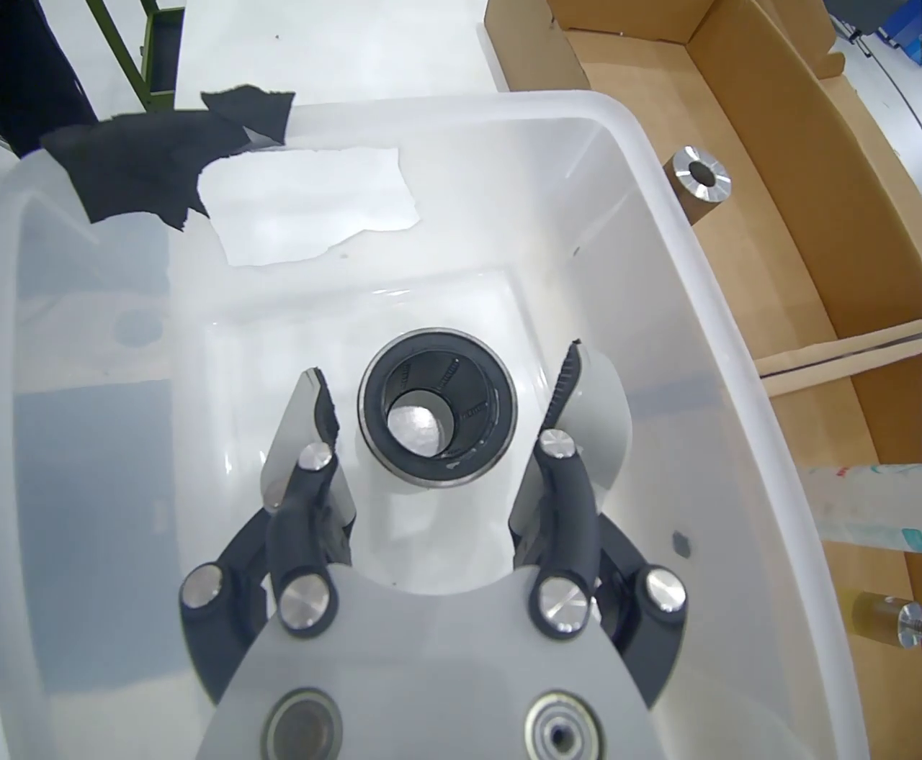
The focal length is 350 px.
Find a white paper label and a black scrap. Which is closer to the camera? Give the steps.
White paper label: pixel (310, 211), depth ≈ 12.7 cm
Black scrap: pixel (142, 157), depth ≈ 9.1 cm
Compare the depths: 9.1 < 12.7
Answer: black scrap
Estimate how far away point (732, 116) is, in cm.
27.0
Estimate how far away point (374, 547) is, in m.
0.160
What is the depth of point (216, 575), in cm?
6.9
